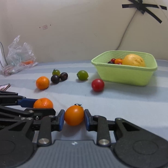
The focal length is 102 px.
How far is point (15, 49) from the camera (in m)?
0.57
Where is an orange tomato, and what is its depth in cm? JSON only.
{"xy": [74, 115], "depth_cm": 12.8}
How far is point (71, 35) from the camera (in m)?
0.47
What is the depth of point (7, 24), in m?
0.55
